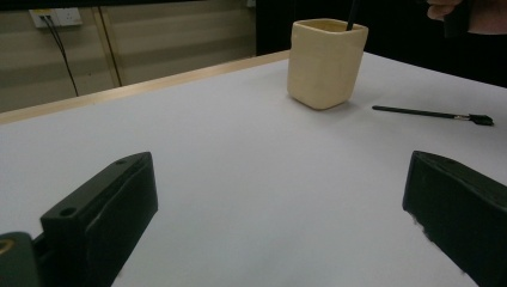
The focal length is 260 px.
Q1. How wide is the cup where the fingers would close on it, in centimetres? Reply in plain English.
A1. For the cup, the width is 10 cm.

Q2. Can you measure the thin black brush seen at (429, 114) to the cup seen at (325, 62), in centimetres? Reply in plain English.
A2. In the real scene, the thin black brush and the cup are separated by 18 cm, point to point.

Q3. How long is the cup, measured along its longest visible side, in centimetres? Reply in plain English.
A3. In the real world, the longest dimension of the cup is about 14 cm.

